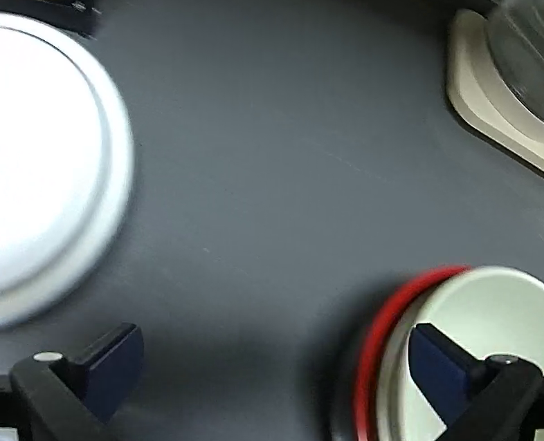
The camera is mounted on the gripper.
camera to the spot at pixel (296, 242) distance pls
13.9 inches.
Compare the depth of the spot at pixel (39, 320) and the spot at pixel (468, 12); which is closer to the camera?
The spot at pixel (39, 320).
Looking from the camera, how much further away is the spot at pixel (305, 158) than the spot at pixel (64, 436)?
12.3 inches.
